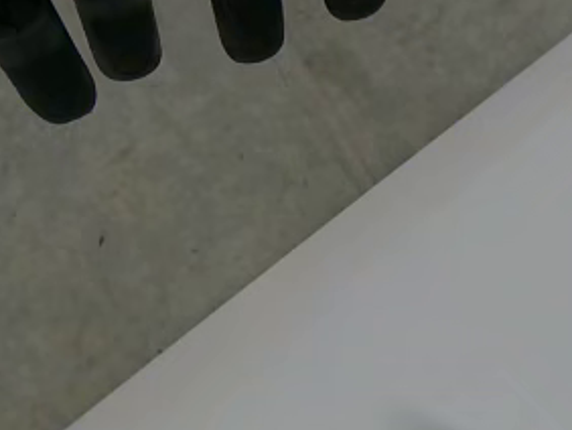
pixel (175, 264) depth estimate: 26.0 in
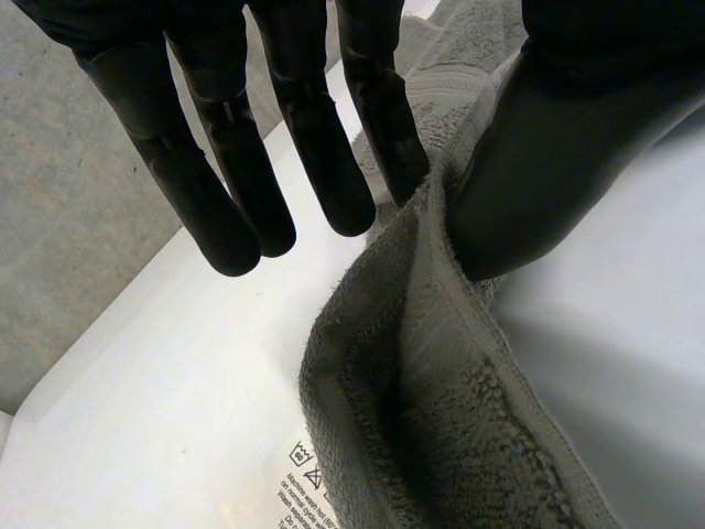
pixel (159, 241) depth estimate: 25.1 in
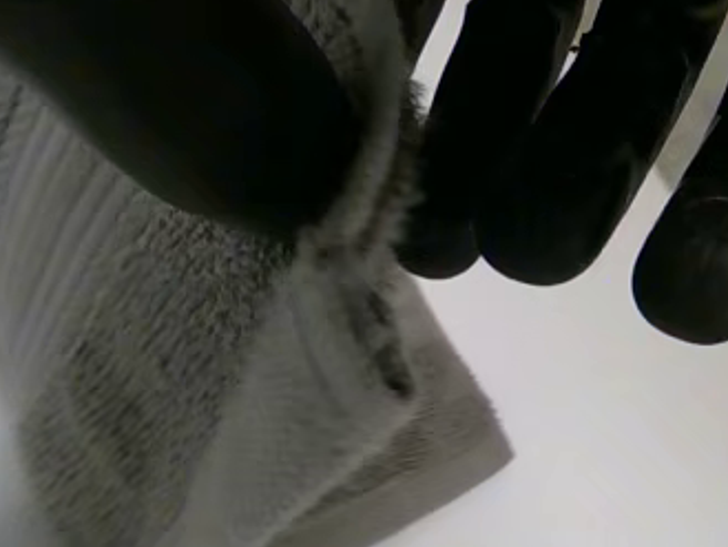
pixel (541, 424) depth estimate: 16.6 in
